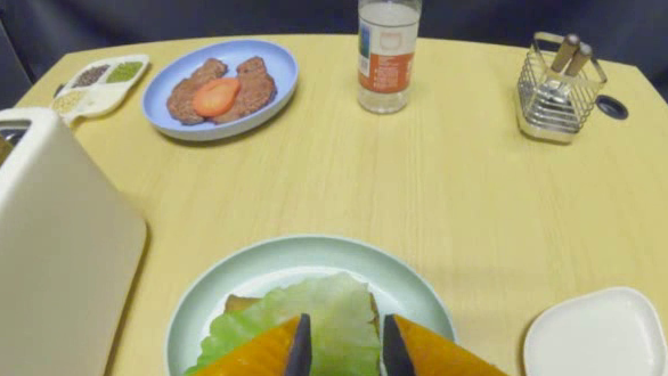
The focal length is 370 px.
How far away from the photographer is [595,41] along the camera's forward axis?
0.593m

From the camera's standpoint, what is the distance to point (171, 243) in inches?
12.41

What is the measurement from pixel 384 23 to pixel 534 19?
0.489 metres

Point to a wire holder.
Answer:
(557,86)

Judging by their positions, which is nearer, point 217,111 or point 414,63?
point 217,111

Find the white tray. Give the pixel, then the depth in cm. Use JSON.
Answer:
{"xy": [596, 346], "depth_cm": 21.3}

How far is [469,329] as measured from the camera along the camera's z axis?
0.248m

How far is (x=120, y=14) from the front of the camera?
618mm

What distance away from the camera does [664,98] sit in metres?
0.639

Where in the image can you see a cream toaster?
[30, 258]

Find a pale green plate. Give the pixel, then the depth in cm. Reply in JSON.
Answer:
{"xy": [298, 258], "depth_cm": 28.6}

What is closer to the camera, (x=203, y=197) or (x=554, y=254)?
(x=554, y=254)

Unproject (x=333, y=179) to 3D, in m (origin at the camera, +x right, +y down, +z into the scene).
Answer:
(-0.001, -0.009, 0.362)

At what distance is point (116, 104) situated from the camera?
1.465 ft

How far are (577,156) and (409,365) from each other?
39.0 centimetres

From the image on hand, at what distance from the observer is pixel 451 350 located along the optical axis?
109 mm

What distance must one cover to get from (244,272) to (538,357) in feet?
0.796

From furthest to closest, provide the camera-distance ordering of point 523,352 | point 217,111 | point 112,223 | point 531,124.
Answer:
1. point 217,111
2. point 531,124
3. point 112,223
4. point 523,352

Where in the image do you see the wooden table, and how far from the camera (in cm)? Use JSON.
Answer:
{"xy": [458, 189], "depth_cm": 34.5}

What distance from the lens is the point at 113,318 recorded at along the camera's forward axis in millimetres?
237

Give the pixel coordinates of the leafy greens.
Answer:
[330, 338]

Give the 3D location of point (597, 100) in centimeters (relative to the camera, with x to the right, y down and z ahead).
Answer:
(38.8, -14.0, 42.3)
